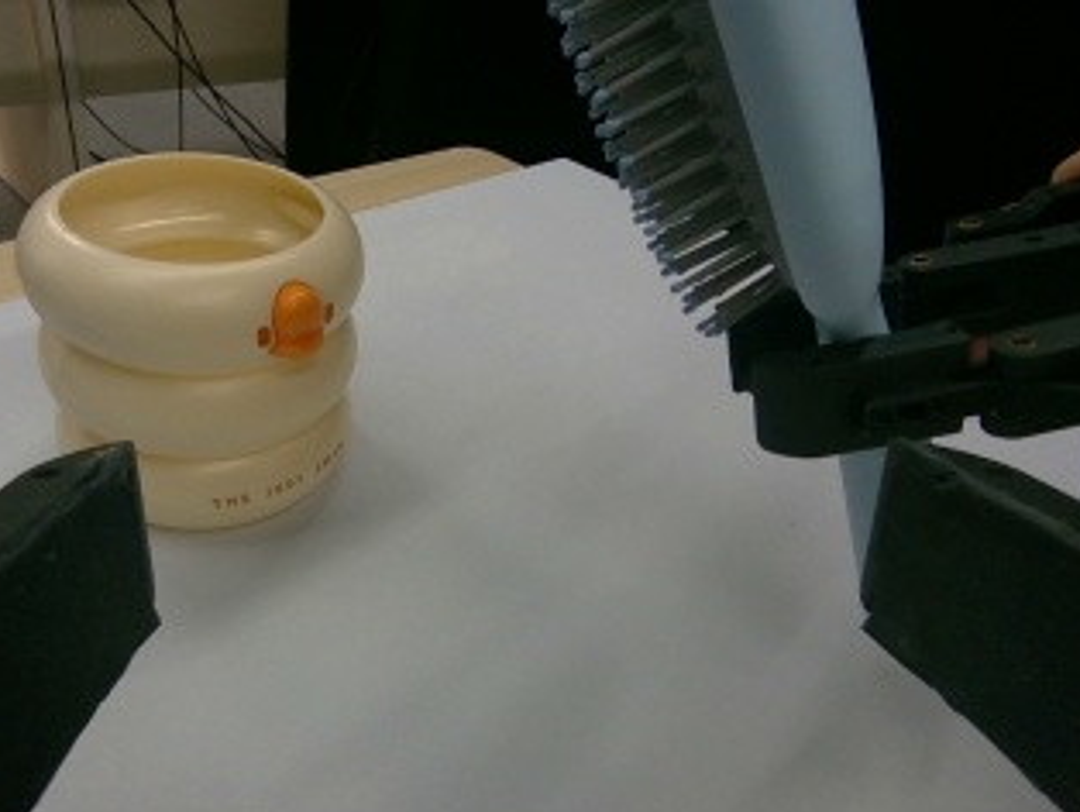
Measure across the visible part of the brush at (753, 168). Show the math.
True size ~ 4.4 cm
Endpoints: (618, 172), (879, 165)
Size in pixels = sqrt((879 - 618)**2 + (172 - 165)**2) = 261 px
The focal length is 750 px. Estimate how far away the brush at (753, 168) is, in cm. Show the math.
Distance = focal length * true size / size in pixels = 750 * 4.4 / 261 = 12.6 cm
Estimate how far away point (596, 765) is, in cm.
21.3
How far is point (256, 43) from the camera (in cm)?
172.2
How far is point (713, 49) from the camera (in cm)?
12.5
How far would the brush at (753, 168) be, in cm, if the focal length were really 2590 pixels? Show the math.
Distance = focal length * true size / size in pixels = 2590 * 4.4 / 261 = 43.7 cm
